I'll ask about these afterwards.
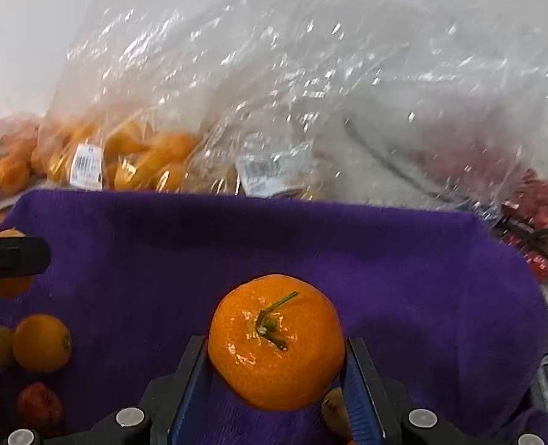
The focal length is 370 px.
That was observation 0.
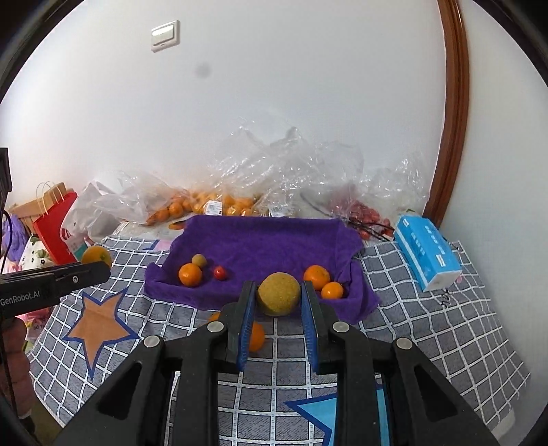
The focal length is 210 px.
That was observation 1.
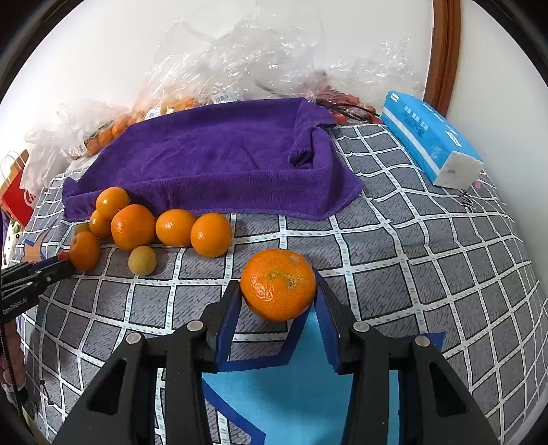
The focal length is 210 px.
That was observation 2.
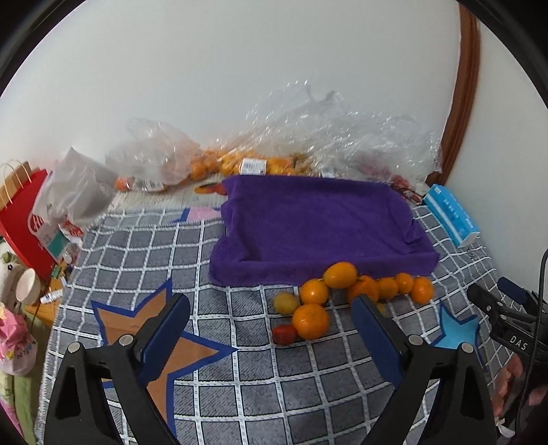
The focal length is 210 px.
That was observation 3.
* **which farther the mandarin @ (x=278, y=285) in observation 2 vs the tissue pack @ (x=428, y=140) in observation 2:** The tissue pack
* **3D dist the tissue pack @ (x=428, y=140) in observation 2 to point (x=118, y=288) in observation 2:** 352 millimetres
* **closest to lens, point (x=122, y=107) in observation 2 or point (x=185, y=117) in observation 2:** Point (x=185, y=117) in observation 2
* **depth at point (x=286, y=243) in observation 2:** 158 millimetres
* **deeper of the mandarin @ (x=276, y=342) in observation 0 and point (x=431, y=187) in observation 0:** Point (x=431, y=187) in observation 0
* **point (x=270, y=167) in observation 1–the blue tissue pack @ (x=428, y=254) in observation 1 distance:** 382 millimetres
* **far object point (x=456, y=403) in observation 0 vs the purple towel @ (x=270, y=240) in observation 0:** The purple towel @ (x=270, y=240) in observation 0
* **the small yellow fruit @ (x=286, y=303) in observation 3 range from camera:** 229 millimetres
